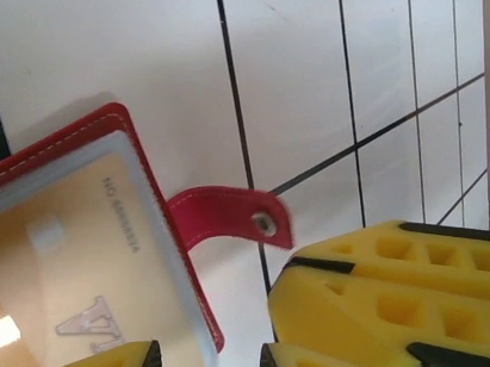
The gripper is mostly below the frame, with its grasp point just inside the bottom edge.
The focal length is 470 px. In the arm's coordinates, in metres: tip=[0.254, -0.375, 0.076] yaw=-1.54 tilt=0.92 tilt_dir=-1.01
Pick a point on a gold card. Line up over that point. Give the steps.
Gold card: pixel (57, 274)
Spot straight below the gripper: (66, 312)
Error right in the image ≈ -0.003 m
Error up in the image ≈ 0.011 m
Image right, in the arm's axes = (cos(yaw), sin(yaw)) = (cos(-1.54), sin(-1.54)) = (0.031, -1.000)
Image up, in the arm's axes = (-sin(yaw), cos(yaw)) = (1.000, 0.031)
Move = error right × image right + error up × image up = -0.003 × (0.031, -1.000) + 0.011 × (1.000, 0.031) = (0.011, 0.003) m
New position = tip + move = (0.254, -0.375) + (0.011, 0.003) = (0.265, -0.372) m
Distance to move = √(0.011² + 0.003²) = 0.011 m
Already lined up (within 0.02 m)? 0.011 < 0.02, so yes
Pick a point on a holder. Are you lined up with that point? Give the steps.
Holder: pixel (29, 172)
Spot straight below the gripper: (66, 312)
Error right in the image ≈ -0.007 m
Error up in the image ≈ 0.038 m
Image right, in the arm's axes = (cos(yaw), sin(yaw)) = (cos(-1.54), sin(-1.54)) = (0.031, -1.000)
Image up, in the arm's axes = (-sin(yaw), cos(yaw)) = (1.000, 0.031)
Move = error right × image right + error up × image up = -0.007 × (0.031, -1.000) + 0.038 × (1.000, 0.031) = (0.038, 0.008) m
New position = tip + move = (0.254, -0.375) + (0.038, 0.008) = (0.292, -0.367) m
Distance to move = √(0.038² + 0.008²) = 0.039 m
Lined up (within 0.02 m)? 0.039 ≥ 0.02, so no
